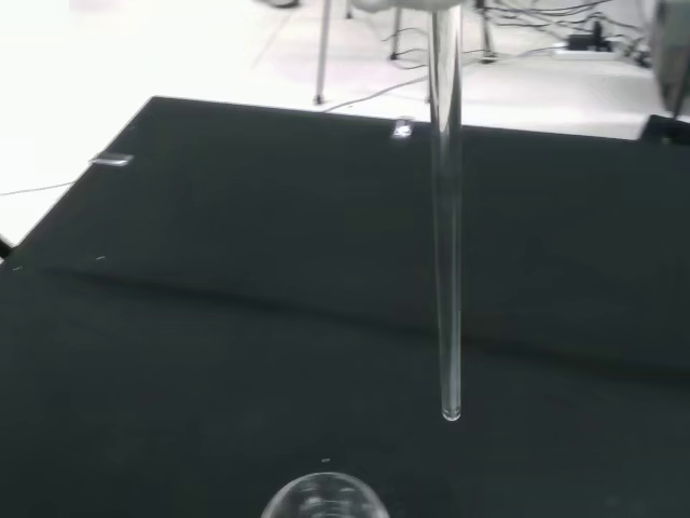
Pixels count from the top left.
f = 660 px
Operator: What is the distance between the camera and pixel 120,41? (Unit: centimeters)
Robot: 278.4 cm.
Operator: Q: distance between pixel 145,310 and pixel 223,208? (Unit: centimeters)
Robot: 15.2 cm.
Operator: the depth at pixel 326,285? (Unit: centimeters)
Robot: 61.4 cm.
Operator: Which has the larger depth value, pixel 145,310 or pixel 223,208?
Robot: Pixel 223,208.
Operator: Compare the depth of pixel 290,346 and pixel 53,219; which is closer to the camera?
Robot: Pixel 290,346.
